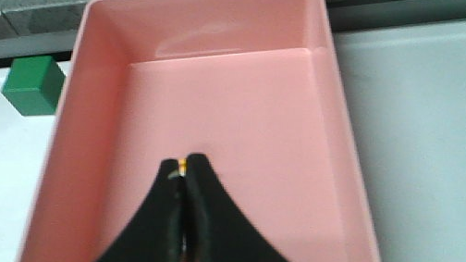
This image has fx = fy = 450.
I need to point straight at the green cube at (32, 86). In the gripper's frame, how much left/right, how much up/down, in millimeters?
Move 167 millimetres to the left and 125 millimetres down.
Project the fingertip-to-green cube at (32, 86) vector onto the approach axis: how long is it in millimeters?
Around 369 millimetres forward.
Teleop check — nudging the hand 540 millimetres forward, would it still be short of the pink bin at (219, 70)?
Nope.
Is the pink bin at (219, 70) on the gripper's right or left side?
Hmm, right.
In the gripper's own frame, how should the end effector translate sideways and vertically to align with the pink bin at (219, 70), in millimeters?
Aligning the claw with the pink bin at (219, 70) in the tool frame takes 41 millimetres to the right and 112 millimetres down.
